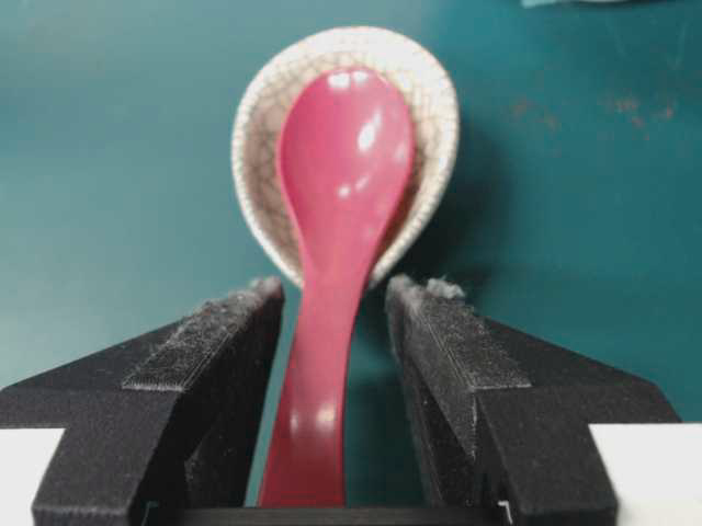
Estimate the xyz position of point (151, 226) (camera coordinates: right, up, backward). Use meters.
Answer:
(-0.062, 0.015, -0.226)

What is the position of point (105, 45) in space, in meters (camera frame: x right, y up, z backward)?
(-0.092, 0.088, -0.274)

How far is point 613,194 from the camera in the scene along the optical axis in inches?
8.11

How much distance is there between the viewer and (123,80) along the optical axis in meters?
0.26

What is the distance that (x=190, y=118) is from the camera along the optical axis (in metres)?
0.25

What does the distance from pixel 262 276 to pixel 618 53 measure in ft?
0.45

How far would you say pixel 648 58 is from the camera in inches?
9.03

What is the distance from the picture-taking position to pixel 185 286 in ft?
0.70

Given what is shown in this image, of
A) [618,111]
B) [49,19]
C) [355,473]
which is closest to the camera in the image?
[355,473]

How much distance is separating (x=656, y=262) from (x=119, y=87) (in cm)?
19.2

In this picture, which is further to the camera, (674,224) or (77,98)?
(77,98)

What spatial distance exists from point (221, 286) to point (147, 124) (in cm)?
7.5

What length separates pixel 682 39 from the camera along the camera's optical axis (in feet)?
0.76

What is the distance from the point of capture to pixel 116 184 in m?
0.24

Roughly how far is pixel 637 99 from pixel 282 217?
119 mm

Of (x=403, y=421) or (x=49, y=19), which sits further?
(x=49, y=19)

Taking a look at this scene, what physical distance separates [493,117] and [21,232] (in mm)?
158

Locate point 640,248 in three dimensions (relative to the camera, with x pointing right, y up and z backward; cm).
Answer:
(8.1, 0.7, -19.6)

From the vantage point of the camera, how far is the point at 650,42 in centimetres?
23.3

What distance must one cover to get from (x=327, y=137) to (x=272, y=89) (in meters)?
0.02

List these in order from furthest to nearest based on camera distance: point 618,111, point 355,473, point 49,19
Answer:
point 49,19 → point 618,111 → point 355,473

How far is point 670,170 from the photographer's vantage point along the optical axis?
0.680 ft

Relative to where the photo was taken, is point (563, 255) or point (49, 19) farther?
point (49, 19)
